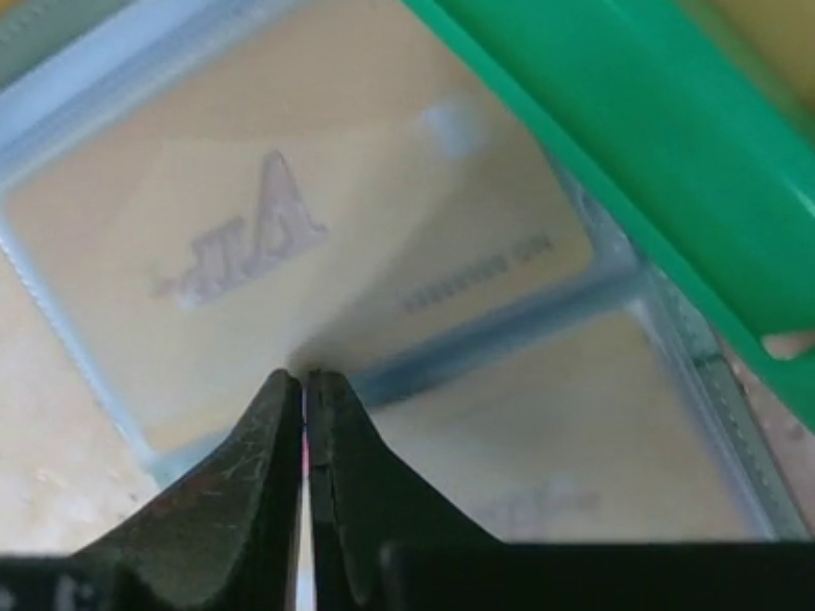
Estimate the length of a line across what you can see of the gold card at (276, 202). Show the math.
True size ≈ 5.5 cm
Edges: (195, 72), (376, 362)
Size in the image = √((376 − 195)² + (362 − 72)²) = 342 px
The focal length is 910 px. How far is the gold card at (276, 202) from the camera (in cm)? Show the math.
Depth = focal length × true size ÷ size in the image = 910 × 5.5 ÷ 342 = 14.6 cm
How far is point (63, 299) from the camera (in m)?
0.160
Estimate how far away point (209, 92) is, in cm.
14.3
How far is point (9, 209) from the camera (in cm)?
15.8
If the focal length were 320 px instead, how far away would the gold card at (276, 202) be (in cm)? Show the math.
Depth = focal length × true size ÷ size in the image = 320 × 5.5 ÷ 342 = 5.1 cm
